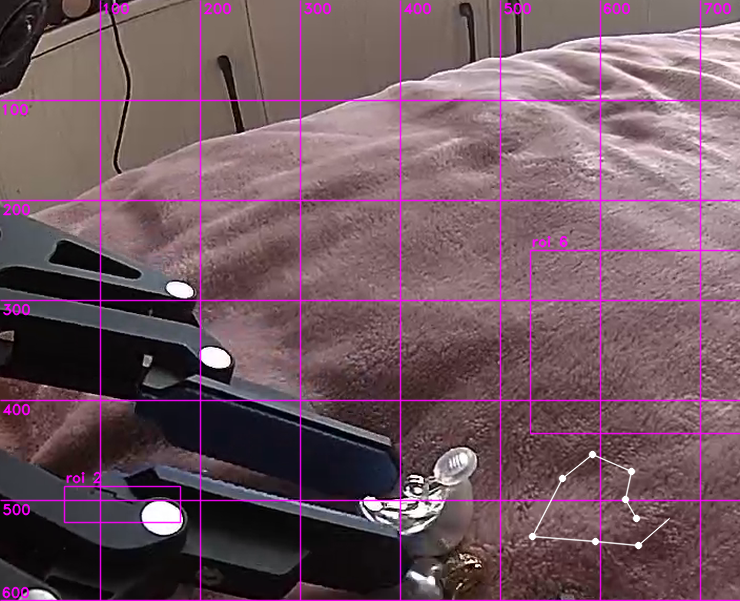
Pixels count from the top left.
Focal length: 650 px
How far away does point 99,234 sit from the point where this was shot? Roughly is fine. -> 271 millimeters.
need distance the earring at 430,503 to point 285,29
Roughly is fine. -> 764 millimeters.
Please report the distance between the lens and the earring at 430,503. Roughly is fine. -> 130 millimeters.
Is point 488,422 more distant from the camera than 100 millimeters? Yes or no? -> Yes.
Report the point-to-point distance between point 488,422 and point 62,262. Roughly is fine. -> 121 millimeters.
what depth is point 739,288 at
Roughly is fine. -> 166 millimeters.
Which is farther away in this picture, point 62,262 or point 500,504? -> Point 62,262.
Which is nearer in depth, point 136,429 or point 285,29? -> Point 136,429.
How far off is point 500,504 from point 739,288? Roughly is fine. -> 100 millimeters.
